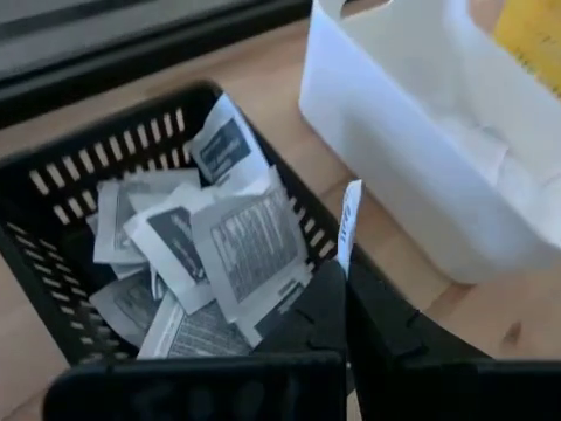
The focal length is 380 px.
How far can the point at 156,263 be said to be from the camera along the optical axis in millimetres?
155

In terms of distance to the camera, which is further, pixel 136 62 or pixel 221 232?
pixel 136 62

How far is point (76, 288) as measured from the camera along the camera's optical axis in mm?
171

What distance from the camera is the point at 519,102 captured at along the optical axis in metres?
0.258

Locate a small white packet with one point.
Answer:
(347, 226)

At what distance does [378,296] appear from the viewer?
0.082m

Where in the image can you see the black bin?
(75,244)

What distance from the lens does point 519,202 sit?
0.842 feet

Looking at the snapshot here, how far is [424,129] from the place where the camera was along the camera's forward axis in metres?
0.176

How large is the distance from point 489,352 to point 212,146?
0.196 m

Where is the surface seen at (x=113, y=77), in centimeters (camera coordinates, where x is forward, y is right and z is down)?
(24.3, -10.2, -8.2)

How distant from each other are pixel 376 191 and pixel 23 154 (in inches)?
7.20

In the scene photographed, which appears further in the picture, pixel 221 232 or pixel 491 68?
pixel 491 68

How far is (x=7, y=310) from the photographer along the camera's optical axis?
182mm

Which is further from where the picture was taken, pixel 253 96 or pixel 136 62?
pixel 253 96

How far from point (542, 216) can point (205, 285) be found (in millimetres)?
233

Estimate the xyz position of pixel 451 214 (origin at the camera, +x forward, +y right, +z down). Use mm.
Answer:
(192, 90, 2)

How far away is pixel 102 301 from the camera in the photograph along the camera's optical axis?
17.7 cm
